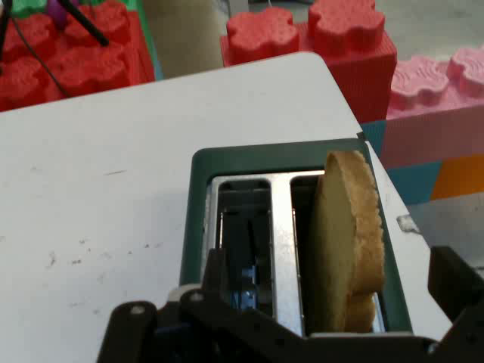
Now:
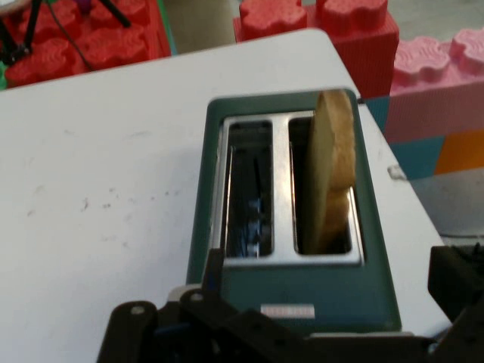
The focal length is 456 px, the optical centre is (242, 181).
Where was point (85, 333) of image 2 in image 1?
out of view
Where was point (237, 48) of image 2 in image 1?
[224, 73]
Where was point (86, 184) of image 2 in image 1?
[53, 234]
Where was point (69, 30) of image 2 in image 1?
[41, 49]
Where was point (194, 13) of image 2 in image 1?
[179, 25]
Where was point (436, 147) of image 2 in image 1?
[434, 170]
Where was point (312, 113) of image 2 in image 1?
[320, 172]
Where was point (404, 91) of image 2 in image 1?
[401, 115]
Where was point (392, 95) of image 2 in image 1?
[388, 119]
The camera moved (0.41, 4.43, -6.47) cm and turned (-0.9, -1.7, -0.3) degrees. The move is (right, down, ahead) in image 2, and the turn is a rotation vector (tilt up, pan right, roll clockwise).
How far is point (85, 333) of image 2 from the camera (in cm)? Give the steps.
Match in image 1: out of view, so can't triangulate
Depth by eye ≈ 44.2 cm
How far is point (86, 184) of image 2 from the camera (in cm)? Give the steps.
Match in image 1: (53, 234)
Lens distortion: small
Corrected for the turn = (53, 234) rotated by (0.9, 1.7, 0.3) degrees = (69, 225)
Disparity in y = 225 - 184 = 41 px
Pixels from centre = 225 - 181 = 44 px
Depth = (focal length × move down - pixels from centre × move ahead) / disparity = (456 × 4.43 - 44 × (-6.47)) / 41 = (2020.08 - (-284.68)) / 41 = 2304.76 / 41 = 56.2 cm
